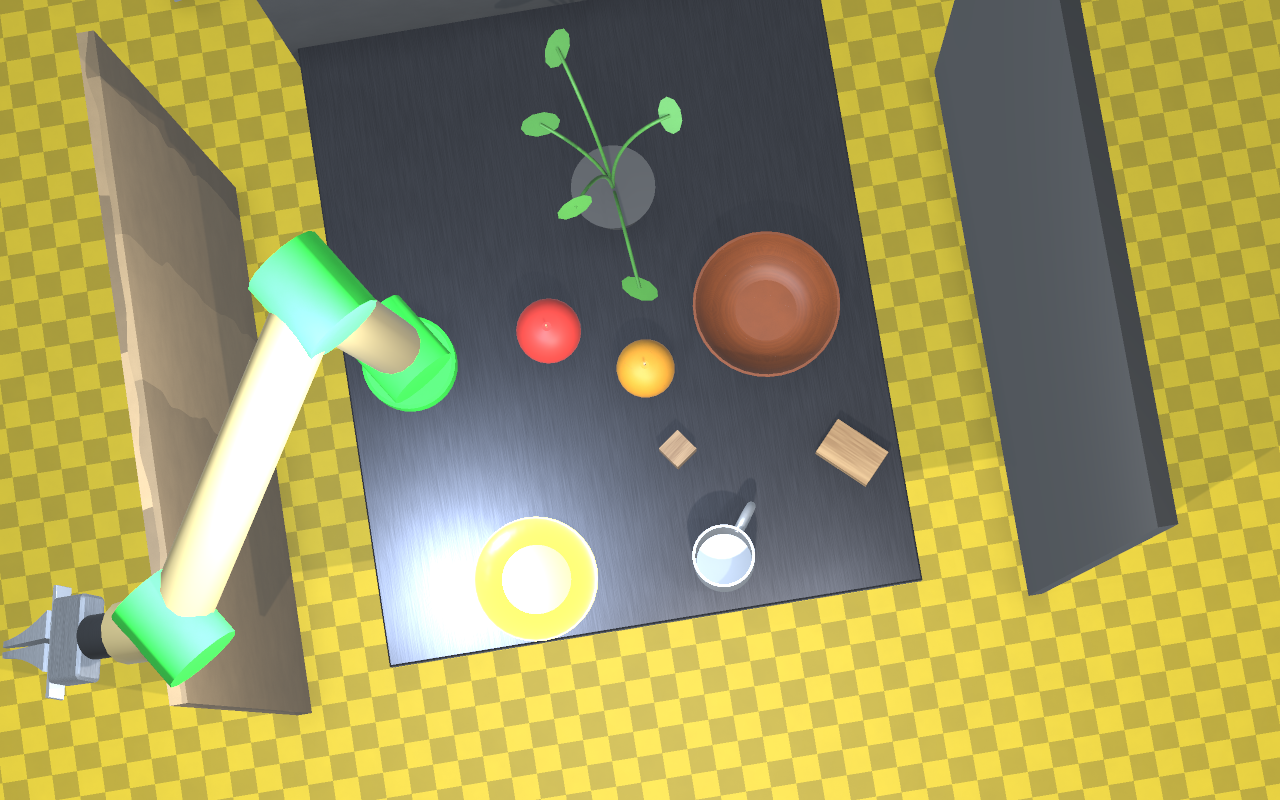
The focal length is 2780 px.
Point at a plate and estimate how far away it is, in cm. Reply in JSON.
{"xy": [535, 578], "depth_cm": 317.1}
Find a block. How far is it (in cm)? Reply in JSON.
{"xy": [851, 452], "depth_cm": 315.7}
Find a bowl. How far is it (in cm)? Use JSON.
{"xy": [766, 304], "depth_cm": 320.1}
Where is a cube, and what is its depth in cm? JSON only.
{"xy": [677, 449], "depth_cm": 315.7}
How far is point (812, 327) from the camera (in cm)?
318.4
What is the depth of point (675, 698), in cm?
389.2
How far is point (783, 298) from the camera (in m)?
3.20
